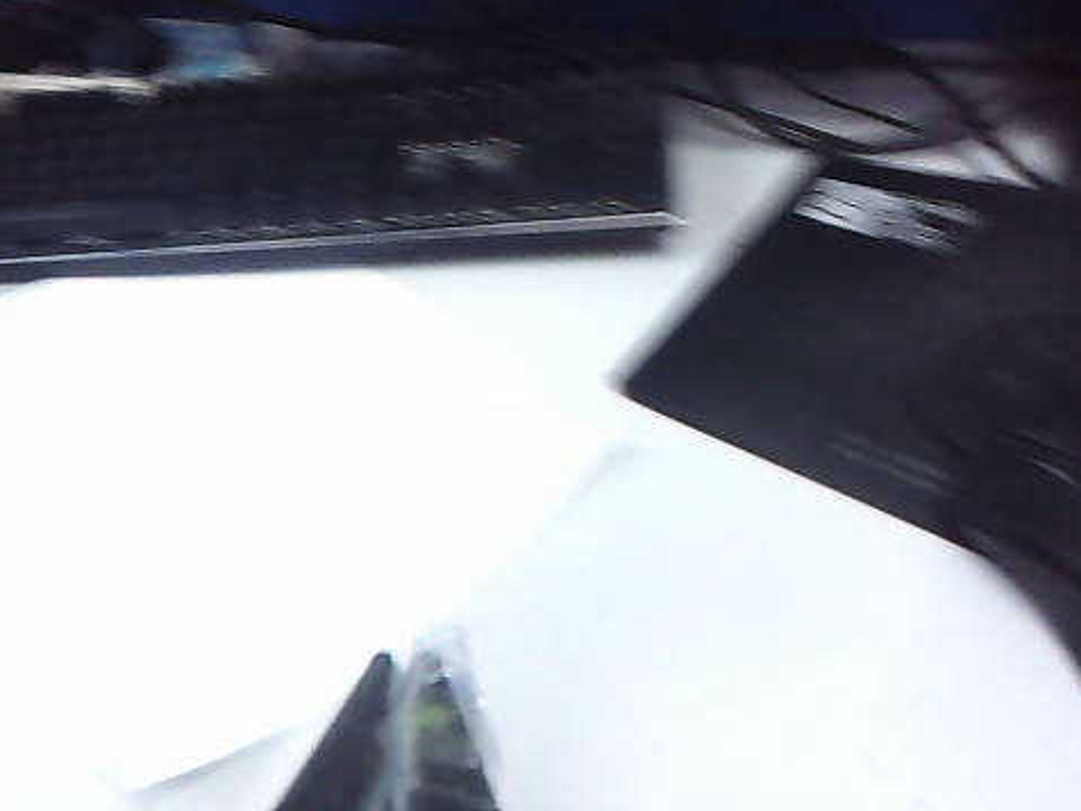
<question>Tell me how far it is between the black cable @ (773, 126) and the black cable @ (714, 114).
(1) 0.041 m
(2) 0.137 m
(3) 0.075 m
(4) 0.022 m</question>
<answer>(1)</answer>
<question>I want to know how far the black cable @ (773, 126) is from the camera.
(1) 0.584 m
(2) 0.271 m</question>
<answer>(1)</answer>
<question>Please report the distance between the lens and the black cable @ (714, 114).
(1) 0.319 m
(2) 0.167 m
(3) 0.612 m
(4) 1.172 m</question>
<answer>(3)</answer>
